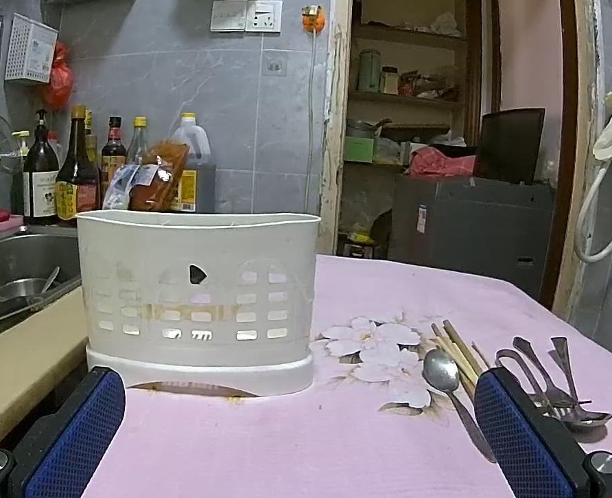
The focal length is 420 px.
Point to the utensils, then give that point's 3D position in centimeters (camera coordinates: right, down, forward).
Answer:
[467, 359], at (15.6, 10.6, 37.5)

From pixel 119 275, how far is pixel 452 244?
1296 millimetres

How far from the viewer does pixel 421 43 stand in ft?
7.004

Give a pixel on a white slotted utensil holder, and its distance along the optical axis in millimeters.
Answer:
(199, 300), 284 millimeters

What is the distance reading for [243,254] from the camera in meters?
0.282

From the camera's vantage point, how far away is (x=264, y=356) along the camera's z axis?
30.2cm

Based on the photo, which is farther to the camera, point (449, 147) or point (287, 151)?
point (449, 147)

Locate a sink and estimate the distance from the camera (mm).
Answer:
[12, 262], 721 mm

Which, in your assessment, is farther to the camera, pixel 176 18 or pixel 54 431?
pixel 176 18

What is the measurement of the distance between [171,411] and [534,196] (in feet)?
4.808

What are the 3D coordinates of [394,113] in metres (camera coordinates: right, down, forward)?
(0.487, -0.742, 2.202)

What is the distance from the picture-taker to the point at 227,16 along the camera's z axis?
905mm

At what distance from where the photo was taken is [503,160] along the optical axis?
1579mm

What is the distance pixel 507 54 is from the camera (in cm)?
177.0

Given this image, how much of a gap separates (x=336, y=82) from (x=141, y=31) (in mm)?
519

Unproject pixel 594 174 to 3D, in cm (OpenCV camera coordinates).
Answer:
(76.1, -19.7, 90.9)

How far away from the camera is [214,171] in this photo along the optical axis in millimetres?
942

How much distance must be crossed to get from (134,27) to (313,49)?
469mm

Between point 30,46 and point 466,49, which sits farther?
point 466,49

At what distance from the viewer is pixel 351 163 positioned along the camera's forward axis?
222.1 centimetres
